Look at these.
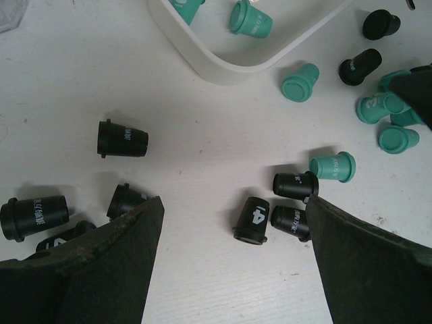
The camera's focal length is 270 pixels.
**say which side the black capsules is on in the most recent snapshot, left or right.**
left

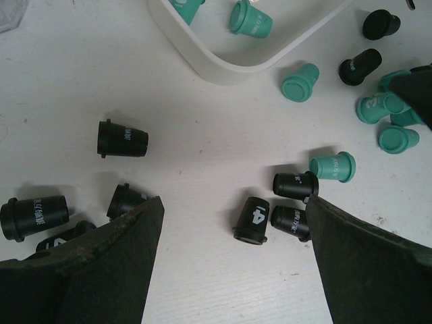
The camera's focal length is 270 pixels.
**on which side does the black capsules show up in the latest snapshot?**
left

